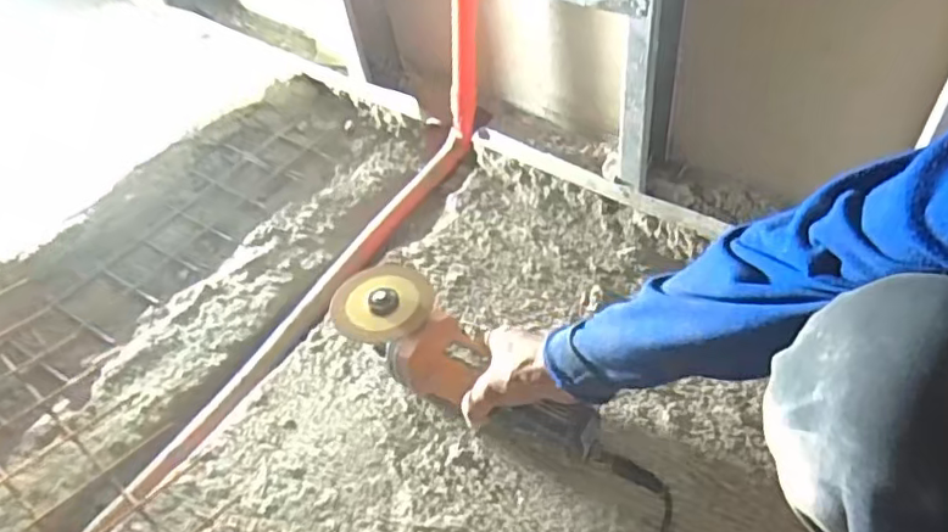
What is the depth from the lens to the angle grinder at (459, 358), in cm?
65.6
